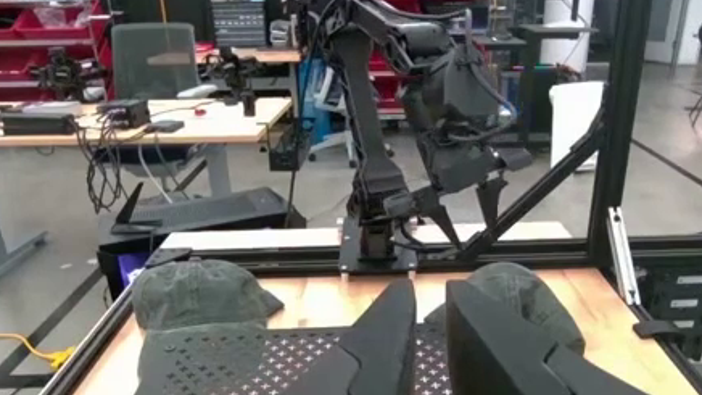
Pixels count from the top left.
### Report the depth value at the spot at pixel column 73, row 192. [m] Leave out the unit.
3.717

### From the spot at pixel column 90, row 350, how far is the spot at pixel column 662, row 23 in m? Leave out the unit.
6.001

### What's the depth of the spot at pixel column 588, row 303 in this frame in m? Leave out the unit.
0.735

